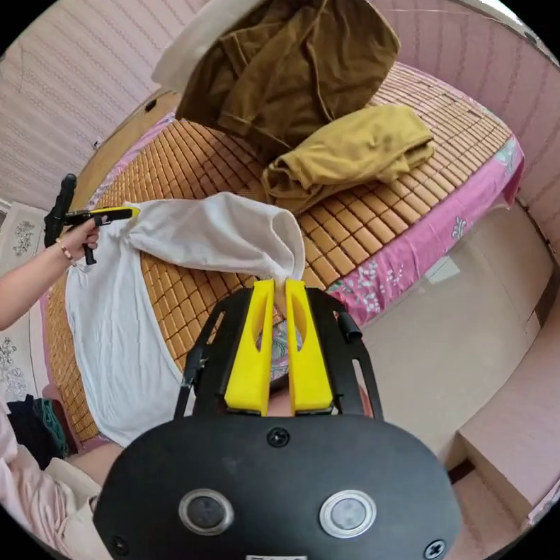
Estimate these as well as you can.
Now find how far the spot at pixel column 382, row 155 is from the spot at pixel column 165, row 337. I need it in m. 0.519 m.
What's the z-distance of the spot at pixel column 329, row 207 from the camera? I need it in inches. 12.7 in.
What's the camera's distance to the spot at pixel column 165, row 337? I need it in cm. 35.7 cm.
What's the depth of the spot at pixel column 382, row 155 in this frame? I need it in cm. 25.4 cm.
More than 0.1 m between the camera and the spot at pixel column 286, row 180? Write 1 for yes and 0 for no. 1
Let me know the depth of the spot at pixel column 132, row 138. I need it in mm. 730 mm.
